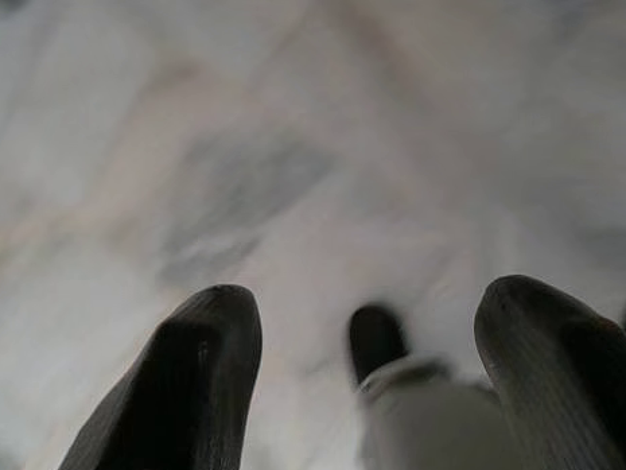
1. How far is point column 8, row 140 from where the picture was taken in cm? A rough figure will do. Reply in plain English.
79 cm from the camera.
2. How far is point column 78, row 132 from where the picture was taken in cm? A rough figure will do. Reply in plain English.
77 cm from the camera.
3. How far is point column 123, row 230 from where the picture was taken in cm? A rough figure will do. Reply in plain English.
71 cm from the camera.
4. How far is point column 360, row 213 from where the picture was taken in cm? A rough figure will do. Reply in plain English.
67 cm from the camera.
5. How far is point column 77, row 441 from where the picture was taken in cm? A rough figure will do. Reply in plain English.
7 cm from the camera.
